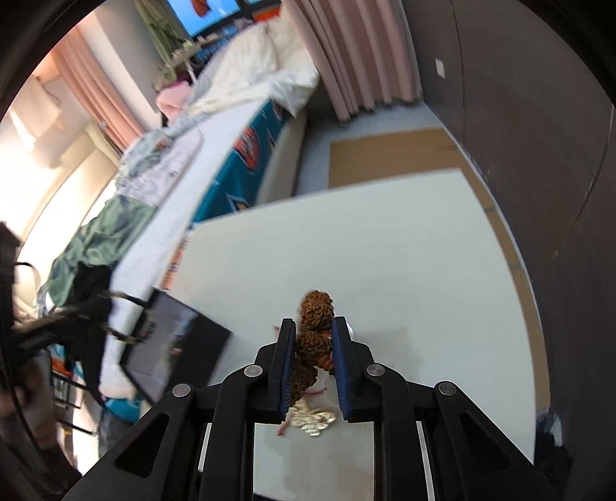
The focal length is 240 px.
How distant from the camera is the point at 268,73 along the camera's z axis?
1.015m

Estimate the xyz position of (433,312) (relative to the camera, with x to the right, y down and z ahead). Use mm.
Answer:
(108, 42, 188)

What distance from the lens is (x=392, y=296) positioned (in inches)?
8.33

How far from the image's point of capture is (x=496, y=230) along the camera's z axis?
2.093 feet

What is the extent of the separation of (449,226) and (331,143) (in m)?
1.225

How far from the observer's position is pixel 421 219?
0.242 metres

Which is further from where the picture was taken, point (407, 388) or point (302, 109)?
point (302, 109)

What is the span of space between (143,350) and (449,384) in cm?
32.2

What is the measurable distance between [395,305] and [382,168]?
0.955m

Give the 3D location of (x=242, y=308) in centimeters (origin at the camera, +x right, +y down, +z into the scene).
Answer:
(-7.9, 5.0, 26.3)

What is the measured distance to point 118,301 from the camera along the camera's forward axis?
1.213ft

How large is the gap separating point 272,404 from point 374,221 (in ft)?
0.778

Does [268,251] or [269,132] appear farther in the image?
[269,132]

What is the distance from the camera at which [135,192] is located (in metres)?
0.561

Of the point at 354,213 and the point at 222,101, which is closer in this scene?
the point at 354,213

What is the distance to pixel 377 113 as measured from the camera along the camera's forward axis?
4.324 feet

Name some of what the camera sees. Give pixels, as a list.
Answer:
- brown rough-bead bracelet (314, 336)

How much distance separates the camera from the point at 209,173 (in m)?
0.517
